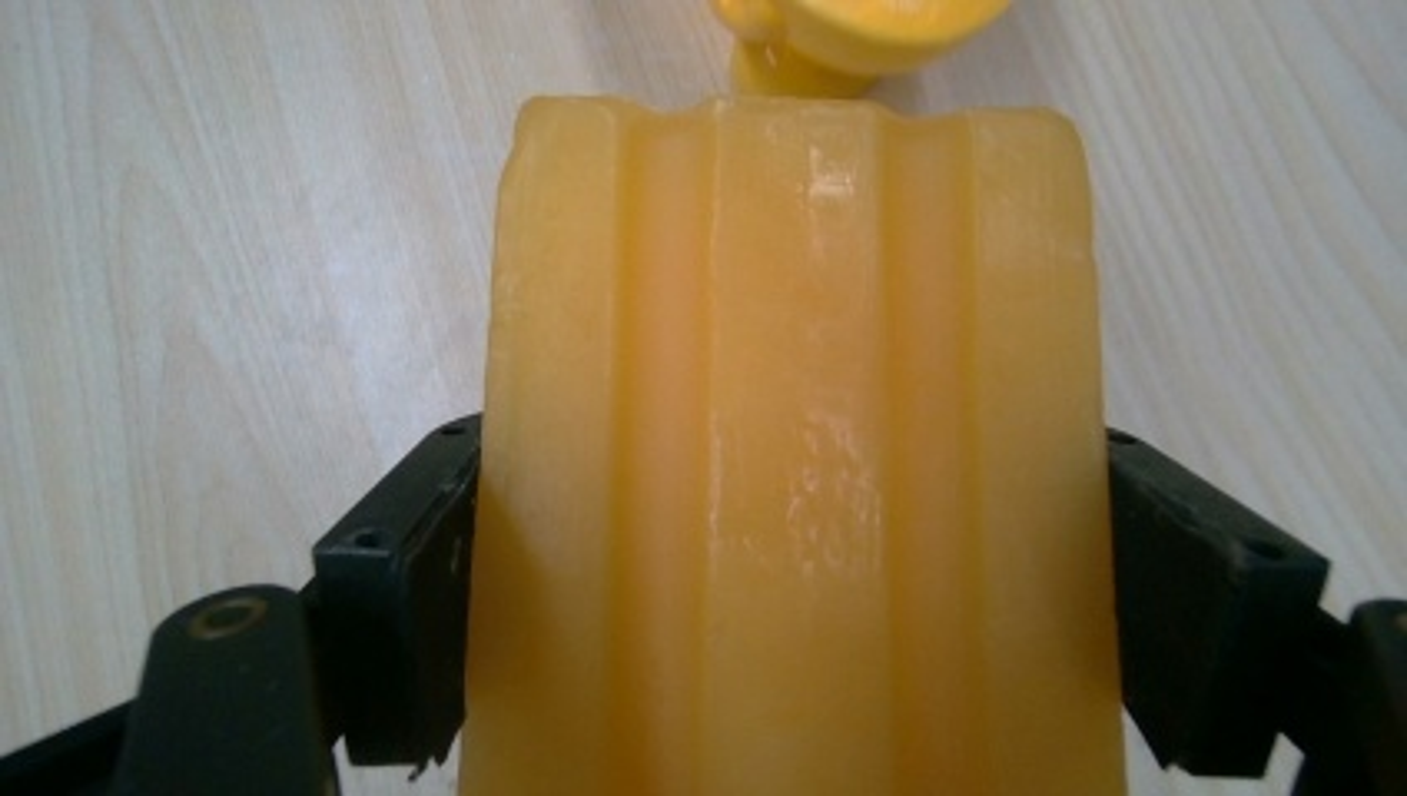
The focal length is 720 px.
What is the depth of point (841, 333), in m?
0.08
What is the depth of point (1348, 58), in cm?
18.7
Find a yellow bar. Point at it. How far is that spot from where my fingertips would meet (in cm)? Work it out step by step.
Where the fingertips would meet: at (759, 439), depth ≈ 11.2 cm
Yellow bar: at (794, 608), depth ≈ 7.3 cm
Ahead = object depth - fingertip depth = 7.3 - 11.2 = -3.9 cm
Right of the fingertips ≈ 0.0 cm
Down from the fingertips ≈ 1.5 cm
Straight-line distance = √(ahead² + right² + down²) = √((-3.9)² + 0.0² + 1.5²) = 4.2 cm
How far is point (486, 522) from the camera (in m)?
0.08
